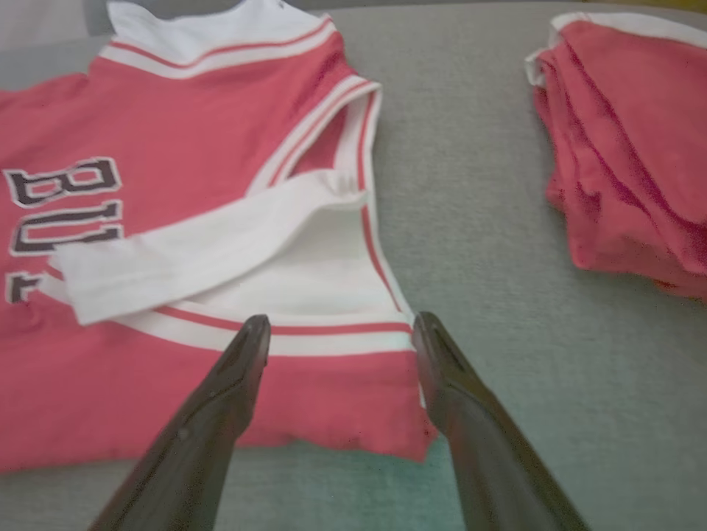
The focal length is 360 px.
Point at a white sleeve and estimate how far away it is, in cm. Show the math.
Position in the image: (136, 273)
Edge pixels: (66, 288), (365, 200)
Size in the image = sqrt((365 - 66)**2 + (288 - 200)**2) = 312 px
Actual size ~ 13.0 cm
Depth = focal length * actual size / size in the image = 360 * 13.0 / 312 = 15.0 cm
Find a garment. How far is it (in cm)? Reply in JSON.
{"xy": [178, 159], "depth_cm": 19.9}
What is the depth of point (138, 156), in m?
0.20
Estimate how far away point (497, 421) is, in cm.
7.0
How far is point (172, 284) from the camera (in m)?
0.16
